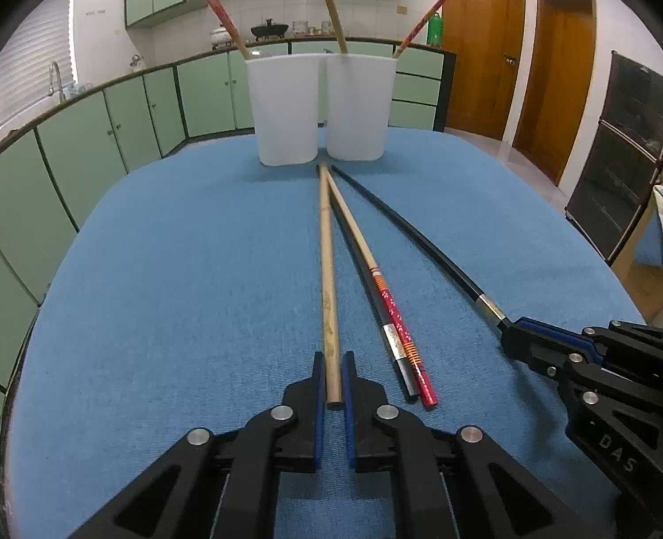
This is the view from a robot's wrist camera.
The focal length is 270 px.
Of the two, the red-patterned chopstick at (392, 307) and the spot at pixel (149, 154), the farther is the spot at pixel (149, 154).
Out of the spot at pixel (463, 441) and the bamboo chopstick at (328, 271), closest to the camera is the spot at pixel (463, 441).
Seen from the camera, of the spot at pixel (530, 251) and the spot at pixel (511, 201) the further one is the spot at pixel (511, 201).
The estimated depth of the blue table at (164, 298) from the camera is 0.148 m.
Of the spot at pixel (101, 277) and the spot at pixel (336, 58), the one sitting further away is the spot at pixel (336, 58).
